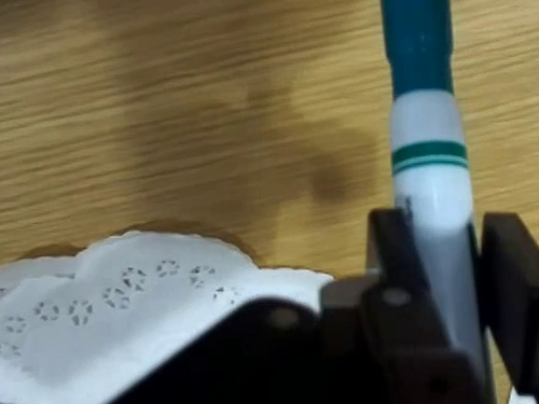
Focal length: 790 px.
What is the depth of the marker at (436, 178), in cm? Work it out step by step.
True span ≈ 1.7 cm
Edges: (394, 183), (469, 175)
Span in the image = √((469 − 394)² + (183 − 175)²) = 75 px
Distance = focal length × true span / span in the image = 790 × 1.7 / 75 = 17.9 cm
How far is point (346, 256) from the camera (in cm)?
36.7
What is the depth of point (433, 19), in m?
0.19
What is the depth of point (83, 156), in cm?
35.3
